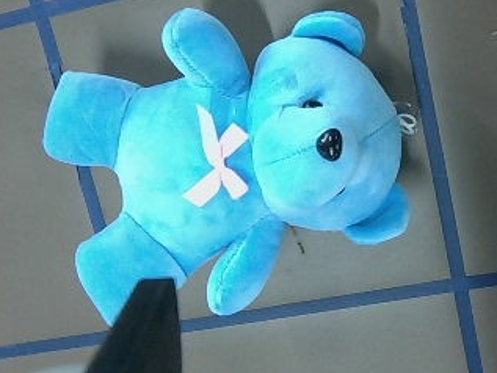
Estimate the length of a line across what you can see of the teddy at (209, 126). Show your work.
True span ~ 16.0 cm
Opposite edges: (168, 21), (269, 274)
Span in the image = sqrt((269 - 168)**2 + (274 - 21)**2) = 272 px
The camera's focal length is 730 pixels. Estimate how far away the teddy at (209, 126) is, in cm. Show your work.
Distance from the camera = focal length * true span / span in the image = 730 * 16.0 / 272 = 42.9 cm
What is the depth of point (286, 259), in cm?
48.3
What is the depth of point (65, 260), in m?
0.500
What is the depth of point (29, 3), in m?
0.475
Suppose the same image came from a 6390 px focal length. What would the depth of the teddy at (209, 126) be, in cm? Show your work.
Distance from the camera = focal length * true span / span in the image = 6390 * 16.0 / 272 = 375.9 cm
